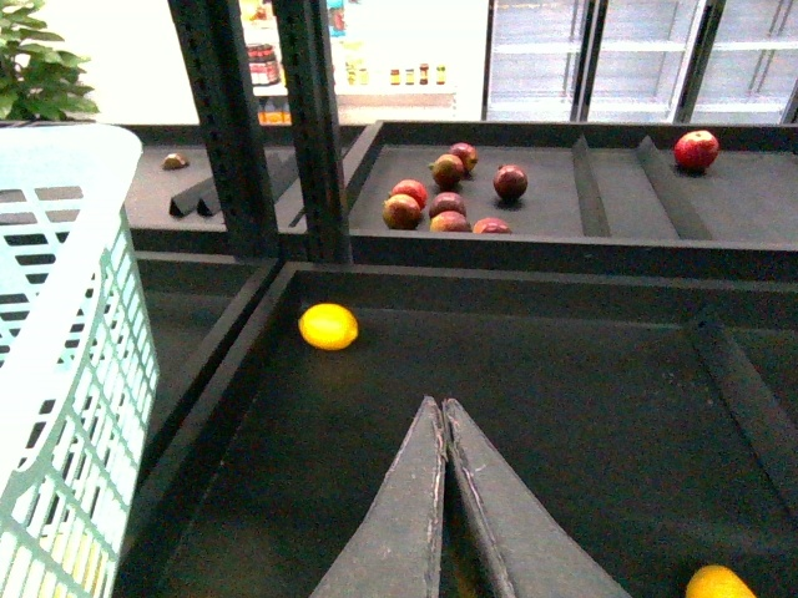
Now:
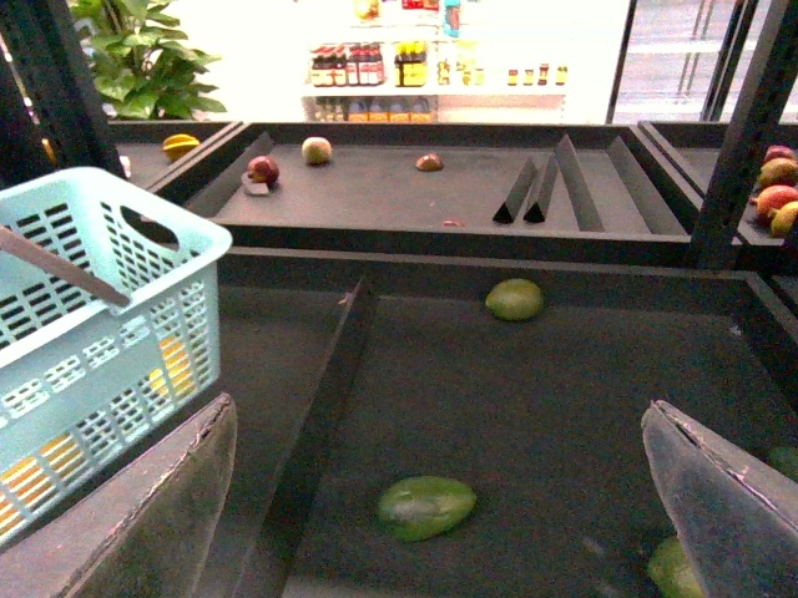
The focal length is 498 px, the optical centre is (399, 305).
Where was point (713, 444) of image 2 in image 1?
on the gripper
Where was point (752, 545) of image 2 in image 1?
on the gripper
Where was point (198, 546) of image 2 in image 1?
on the gripper
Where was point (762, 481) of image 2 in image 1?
on the gripper
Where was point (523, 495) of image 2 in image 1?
hidden
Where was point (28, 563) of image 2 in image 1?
on the gripper
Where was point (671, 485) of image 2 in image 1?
on the gripper
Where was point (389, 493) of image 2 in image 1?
hidden
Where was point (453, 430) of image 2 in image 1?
hidden
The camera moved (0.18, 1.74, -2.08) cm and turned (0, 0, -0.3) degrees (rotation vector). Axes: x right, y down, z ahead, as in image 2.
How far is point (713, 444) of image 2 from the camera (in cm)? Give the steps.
Same point in image 1: it moves with the camera, so can't triangulate
Depth by eye: about 8.3 cm
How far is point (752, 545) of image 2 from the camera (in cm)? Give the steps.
Same point in image 1: it moves with the camera, so can't triangulate
Depth by eye: about 7.3 cm
